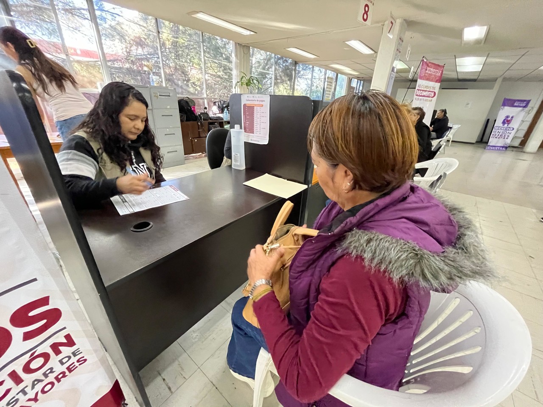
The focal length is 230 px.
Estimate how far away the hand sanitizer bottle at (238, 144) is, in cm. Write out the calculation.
Opposite edges: (237, 124), (238, 169)
Actual span ≈ 31.2 cm
Span in the image = √((238 − 237)² + (169 − 124)²) = 45 px
Depth = focal length × actual span ÷ span in the image = 230 × 31.2 ÷ 45 = 159.5 cm
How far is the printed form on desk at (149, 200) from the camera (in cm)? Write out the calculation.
Opposite edges: (114, 207), (182, 193)
Actual span ≈ 33.5 cm
Span in the image = √((182 − 114)² + (207 − 193)²) = 69 px
Depth = focal length × actual span ÷ span in the image = 230 × 33.5 ÷ 69 = 111.7 cm
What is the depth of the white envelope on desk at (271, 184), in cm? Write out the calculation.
Opposite edges: (243, 183), (307, 187)
Actual span ≈ 37.9 cm
Span in the image = √((307 − 243)² + (187 − 183)²) = 64 px
Depth = focal length × actual span ÷ span in the image = 230 × 37.9 ÷ 64 = 136.2 cm
